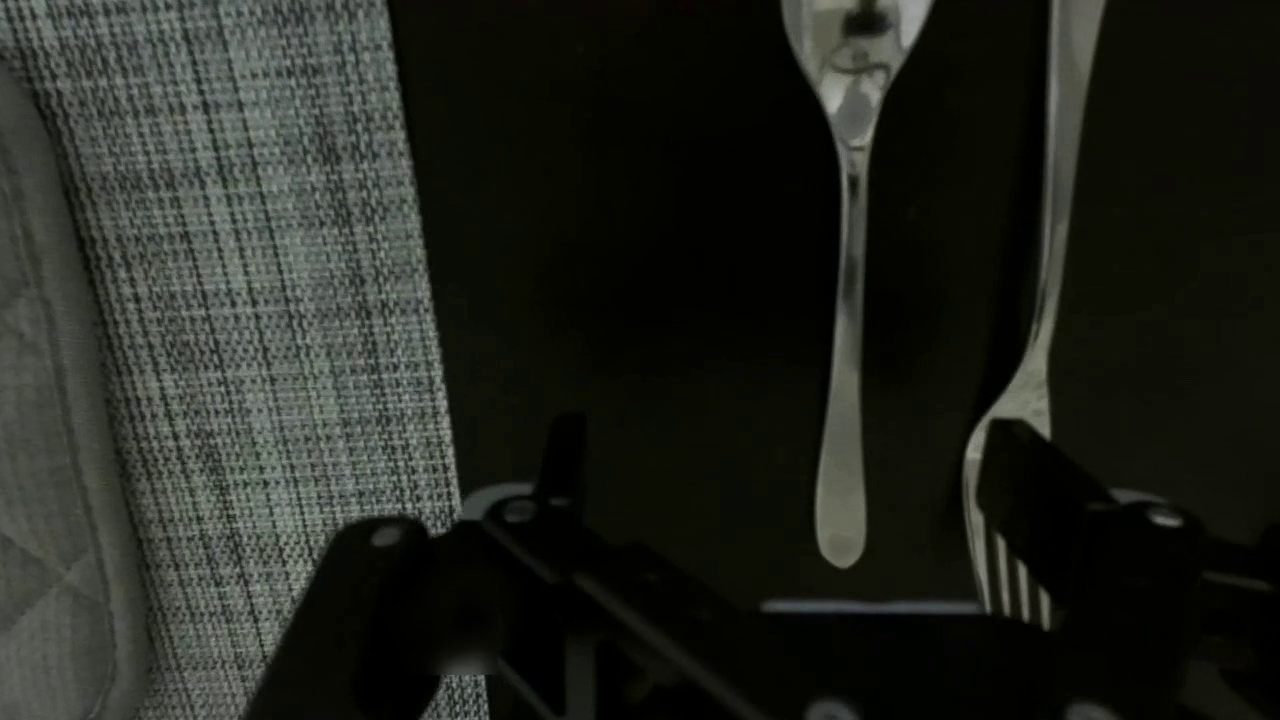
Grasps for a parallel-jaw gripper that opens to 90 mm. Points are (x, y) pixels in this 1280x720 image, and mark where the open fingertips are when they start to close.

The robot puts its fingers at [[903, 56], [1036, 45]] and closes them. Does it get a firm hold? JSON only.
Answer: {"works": false, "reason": "misses"}

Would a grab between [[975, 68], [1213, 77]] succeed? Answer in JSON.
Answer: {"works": false, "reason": "misses"}

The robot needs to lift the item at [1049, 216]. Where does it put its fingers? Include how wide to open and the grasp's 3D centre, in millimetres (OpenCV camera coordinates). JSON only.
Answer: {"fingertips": [[979, 272], [1101, 265]], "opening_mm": 29, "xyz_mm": [96, -23, 178]}

